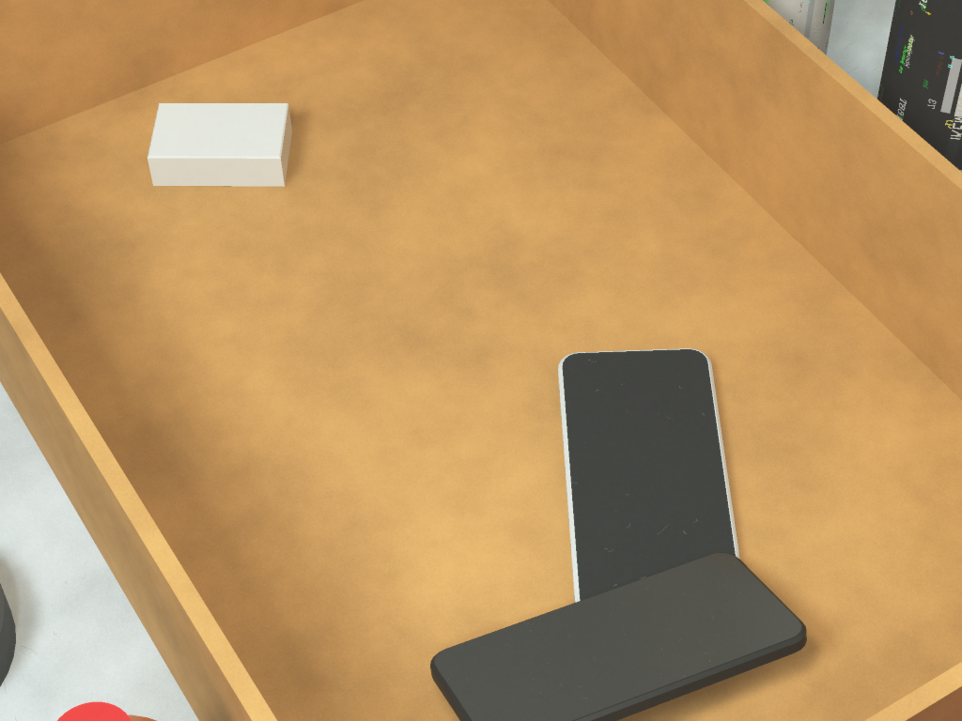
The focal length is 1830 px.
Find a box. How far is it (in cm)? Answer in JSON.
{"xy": [220, 145], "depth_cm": 99.1}
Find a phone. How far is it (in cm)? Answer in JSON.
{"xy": [622, 648], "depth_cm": 76.9}
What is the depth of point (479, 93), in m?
1.05
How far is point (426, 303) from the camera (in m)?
0.94
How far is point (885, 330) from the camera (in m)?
0.92
